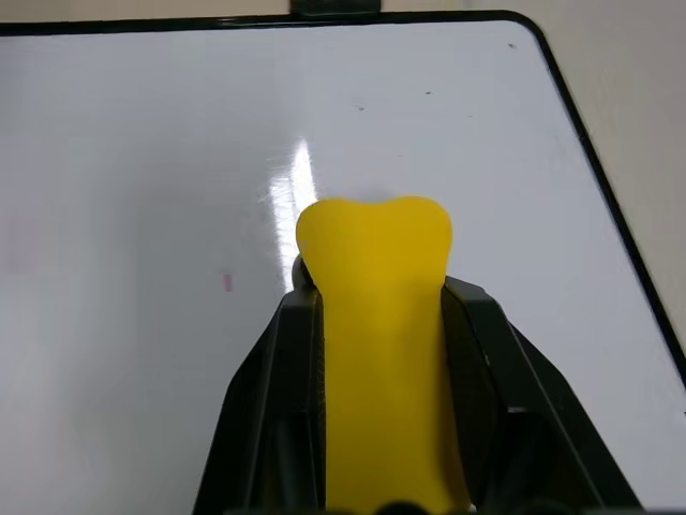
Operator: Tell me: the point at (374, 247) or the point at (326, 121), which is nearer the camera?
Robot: The point at (374, 247)
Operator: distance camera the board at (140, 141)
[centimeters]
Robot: 11.7 centimeters
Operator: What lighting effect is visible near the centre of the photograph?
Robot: A bright streak of reflected light is visible there.
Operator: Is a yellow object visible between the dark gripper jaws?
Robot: Yes, it is.
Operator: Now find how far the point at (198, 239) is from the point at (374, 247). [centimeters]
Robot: 4.7 centimeters
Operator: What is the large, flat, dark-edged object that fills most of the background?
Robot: A whiteboard.
